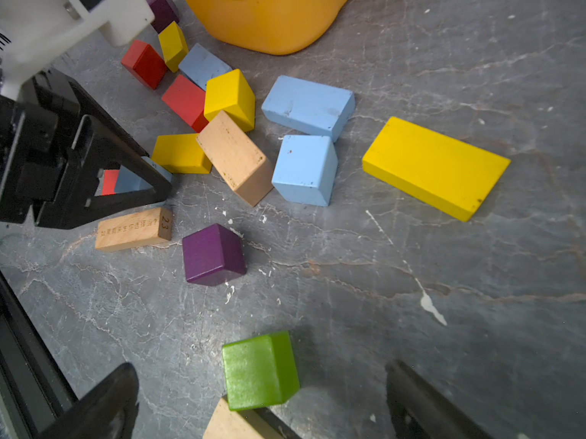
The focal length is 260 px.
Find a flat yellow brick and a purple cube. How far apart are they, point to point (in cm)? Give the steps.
Flat yellow brick: pixel (433, 166), depth ≈ 13.3 cm
Purple cube: pixel (213, 255), depth ≈ 15.6 cm
Gap across the image ≈ 12.7 cm
Depth gap = 15.6 - 13.3 = 2.3 cm
Straight-line distance = √(gap across the image² + depth gap²) = √(12.7² + 2.3²) = 12.9 cm
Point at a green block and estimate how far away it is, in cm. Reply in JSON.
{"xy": [258, 371], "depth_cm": 12.7}
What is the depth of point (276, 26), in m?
0.183
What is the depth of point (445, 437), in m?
0.066
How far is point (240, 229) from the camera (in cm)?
18.8
